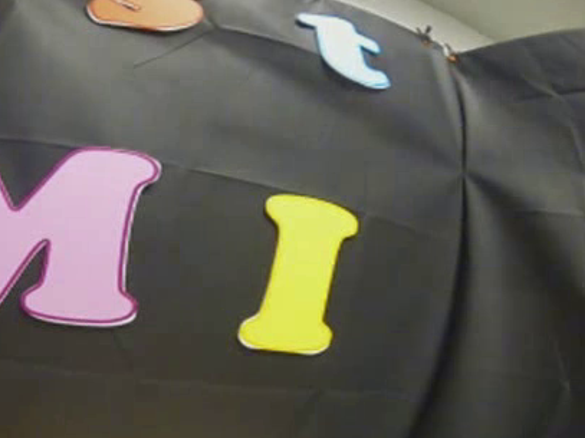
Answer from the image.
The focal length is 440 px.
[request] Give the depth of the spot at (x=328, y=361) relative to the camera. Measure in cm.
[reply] 68.7 centimeters
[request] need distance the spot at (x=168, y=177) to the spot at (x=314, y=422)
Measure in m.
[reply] 0.508 meters
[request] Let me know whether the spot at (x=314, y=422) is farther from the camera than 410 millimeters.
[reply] yes
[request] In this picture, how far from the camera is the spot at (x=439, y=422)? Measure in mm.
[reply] 767 millimeters
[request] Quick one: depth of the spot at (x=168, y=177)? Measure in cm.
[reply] 57.7 centimeters
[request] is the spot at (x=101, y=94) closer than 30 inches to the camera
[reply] yes
